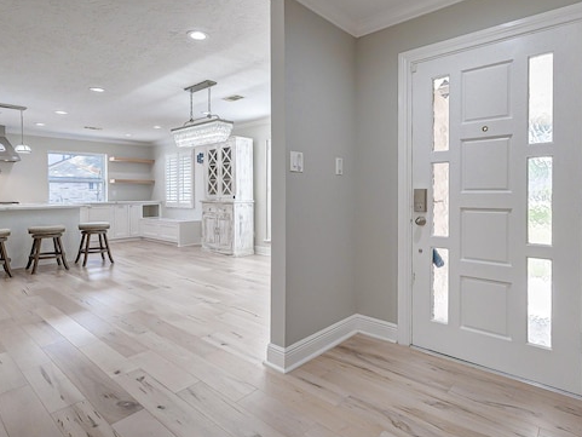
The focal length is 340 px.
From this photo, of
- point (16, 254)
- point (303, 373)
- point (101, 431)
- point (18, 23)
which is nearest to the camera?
point (101, 431)

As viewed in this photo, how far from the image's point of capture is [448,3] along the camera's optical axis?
7.40ft

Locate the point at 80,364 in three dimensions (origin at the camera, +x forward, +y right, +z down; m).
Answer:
(2.25, -1.38, 0.95)

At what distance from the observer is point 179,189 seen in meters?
8.41

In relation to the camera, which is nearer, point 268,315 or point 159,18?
point 159,18

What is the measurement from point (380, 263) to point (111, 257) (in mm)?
4969

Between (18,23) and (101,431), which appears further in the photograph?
(18,23)

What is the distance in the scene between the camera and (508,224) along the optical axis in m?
2.13

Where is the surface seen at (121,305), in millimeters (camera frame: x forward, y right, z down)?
(3475, -1721, 879)

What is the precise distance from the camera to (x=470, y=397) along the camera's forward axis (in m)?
1.95

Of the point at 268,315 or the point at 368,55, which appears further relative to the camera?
the point at 268,315

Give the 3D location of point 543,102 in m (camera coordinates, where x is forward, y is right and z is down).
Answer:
(1.99, 1.46, -0.67)

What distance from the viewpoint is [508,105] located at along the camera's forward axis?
2086 millimetres

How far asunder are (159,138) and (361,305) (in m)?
7.29

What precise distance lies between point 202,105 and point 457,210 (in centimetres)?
422

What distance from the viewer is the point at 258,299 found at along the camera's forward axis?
3718 millimetres

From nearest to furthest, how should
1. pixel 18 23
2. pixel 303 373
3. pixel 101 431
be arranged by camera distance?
1. pixel 101 431
2. pixel 303 373
3. pixel 18 23

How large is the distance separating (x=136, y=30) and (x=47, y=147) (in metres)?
6.20

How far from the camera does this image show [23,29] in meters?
2.70

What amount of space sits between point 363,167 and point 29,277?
4.66 metres

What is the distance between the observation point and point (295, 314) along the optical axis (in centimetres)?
230

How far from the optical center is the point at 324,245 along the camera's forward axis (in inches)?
99.3

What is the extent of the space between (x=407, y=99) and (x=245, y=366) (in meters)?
2.16
